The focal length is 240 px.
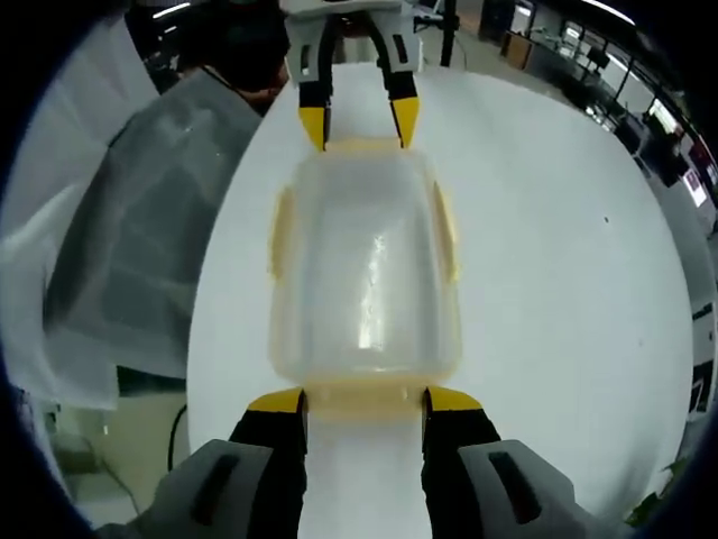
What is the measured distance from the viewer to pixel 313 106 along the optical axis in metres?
0.148

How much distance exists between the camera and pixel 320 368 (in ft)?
0.547

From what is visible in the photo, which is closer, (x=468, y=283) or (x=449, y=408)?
(x=449, y=408)

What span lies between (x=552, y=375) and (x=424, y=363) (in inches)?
5.78

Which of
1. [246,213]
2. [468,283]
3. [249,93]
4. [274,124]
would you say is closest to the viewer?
[468,283]

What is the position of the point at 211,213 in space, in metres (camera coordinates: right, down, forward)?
(-0.211, -0.086, 0.276)

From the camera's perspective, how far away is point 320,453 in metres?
0.158

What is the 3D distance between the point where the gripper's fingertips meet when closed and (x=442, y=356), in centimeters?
7.0

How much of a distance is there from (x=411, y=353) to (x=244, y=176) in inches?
11.67

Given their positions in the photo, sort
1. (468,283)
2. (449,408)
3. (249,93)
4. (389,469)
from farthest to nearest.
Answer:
(249,93), (468,283), (389,469), (449,408)

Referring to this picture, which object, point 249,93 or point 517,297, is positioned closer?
point 517,297

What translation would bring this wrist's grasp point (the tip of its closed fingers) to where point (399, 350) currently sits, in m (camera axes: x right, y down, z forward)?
(0.016, 0.000, 0.041)

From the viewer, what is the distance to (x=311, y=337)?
0.573 ft

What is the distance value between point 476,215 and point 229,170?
352 mm

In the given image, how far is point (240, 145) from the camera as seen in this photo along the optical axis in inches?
12.44

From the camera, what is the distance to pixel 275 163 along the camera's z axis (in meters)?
0.280

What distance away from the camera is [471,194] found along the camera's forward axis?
0.243m

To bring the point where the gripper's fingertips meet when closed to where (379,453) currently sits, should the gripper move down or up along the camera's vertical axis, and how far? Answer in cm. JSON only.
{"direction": "down", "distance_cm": 9.2}

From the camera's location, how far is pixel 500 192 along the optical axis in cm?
24.4

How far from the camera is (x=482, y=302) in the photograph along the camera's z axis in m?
0.198

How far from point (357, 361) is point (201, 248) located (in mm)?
247

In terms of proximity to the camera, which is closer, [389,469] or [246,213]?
[389,469]

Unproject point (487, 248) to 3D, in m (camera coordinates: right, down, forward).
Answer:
(0.127, -0.027, 0.217)

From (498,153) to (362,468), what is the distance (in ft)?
1.357

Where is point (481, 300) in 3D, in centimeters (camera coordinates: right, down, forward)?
(11.0, 2.3, 19.9)

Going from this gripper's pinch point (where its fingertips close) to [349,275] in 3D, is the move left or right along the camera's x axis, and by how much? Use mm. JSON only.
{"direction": "left", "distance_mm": 22}

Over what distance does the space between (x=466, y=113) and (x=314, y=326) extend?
40.9 centimetres
